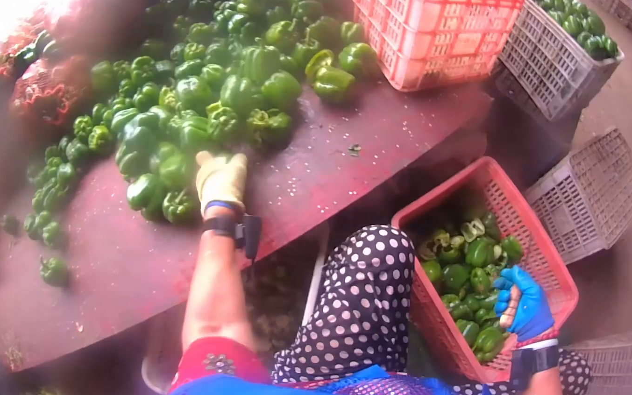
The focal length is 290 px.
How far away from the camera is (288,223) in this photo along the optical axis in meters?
0.55

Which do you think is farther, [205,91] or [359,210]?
[359,210]

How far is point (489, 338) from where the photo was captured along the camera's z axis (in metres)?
0.60

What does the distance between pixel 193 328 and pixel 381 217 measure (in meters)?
0.64

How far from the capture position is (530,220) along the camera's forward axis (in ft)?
1.95

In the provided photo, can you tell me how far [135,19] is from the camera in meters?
0.66

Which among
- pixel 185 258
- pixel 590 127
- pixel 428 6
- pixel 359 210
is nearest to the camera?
pixel 428 6

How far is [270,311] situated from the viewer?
75.8 centimetres

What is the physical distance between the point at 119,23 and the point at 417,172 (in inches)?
43.34

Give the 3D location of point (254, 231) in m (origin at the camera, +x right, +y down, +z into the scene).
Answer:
(-0.100, 0.056, 0.459)

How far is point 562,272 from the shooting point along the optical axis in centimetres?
51.9

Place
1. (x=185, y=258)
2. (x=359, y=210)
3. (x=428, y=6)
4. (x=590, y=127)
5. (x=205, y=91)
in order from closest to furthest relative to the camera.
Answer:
(x=428, y=6), (x=185, y=258), (x=205, y=91), (x=359, y=210), (x=590, y=127)

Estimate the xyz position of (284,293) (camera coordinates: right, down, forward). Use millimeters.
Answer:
(-91, 280, 803)

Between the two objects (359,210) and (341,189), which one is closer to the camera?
(341,189)

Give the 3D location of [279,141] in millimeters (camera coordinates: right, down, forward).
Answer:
(-78, -119, 609)

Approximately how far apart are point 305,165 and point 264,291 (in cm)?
40.5

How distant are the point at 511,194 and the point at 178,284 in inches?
31.77

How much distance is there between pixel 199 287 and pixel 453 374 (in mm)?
711

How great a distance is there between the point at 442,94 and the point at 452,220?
341 mm

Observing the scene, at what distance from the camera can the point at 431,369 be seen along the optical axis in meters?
0.70

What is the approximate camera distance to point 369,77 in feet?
2.11

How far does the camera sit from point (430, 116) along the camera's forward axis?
0.62 metres

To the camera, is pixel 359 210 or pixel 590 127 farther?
pixel 590 127
